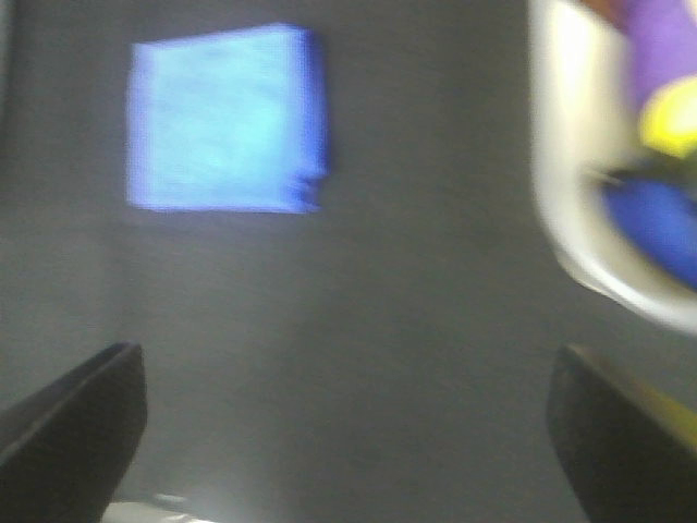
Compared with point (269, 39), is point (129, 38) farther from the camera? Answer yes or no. Yes.
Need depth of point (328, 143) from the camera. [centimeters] 47.5
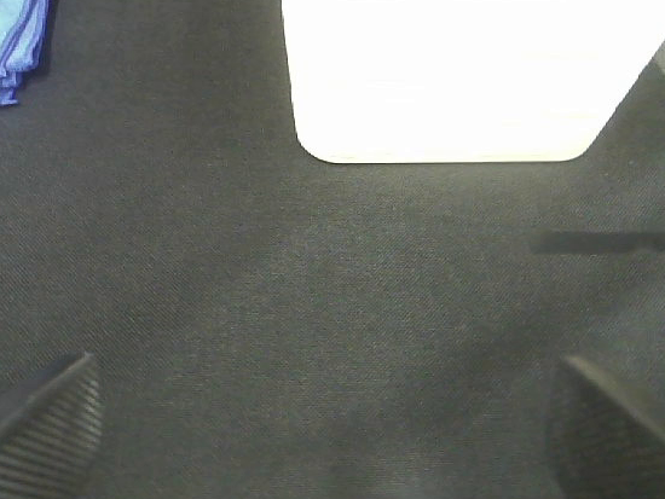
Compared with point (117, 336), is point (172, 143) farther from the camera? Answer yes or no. Yes.
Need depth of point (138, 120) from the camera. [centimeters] 46.5
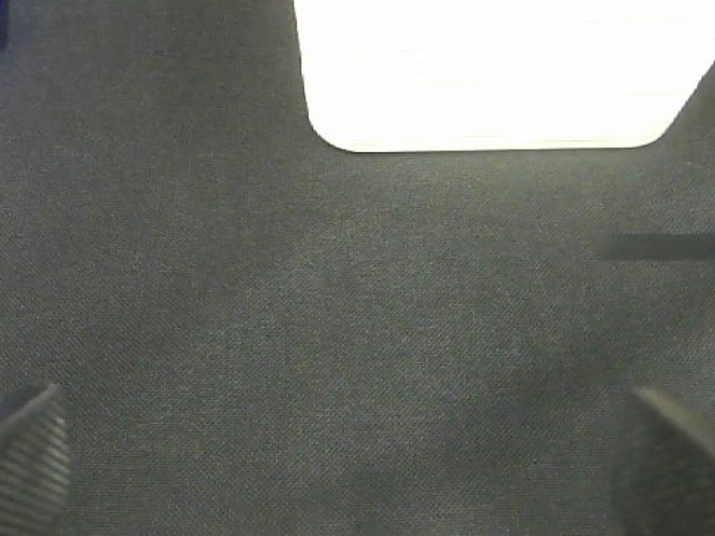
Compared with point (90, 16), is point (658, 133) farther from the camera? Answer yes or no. No.
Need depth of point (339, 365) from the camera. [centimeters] 36.7
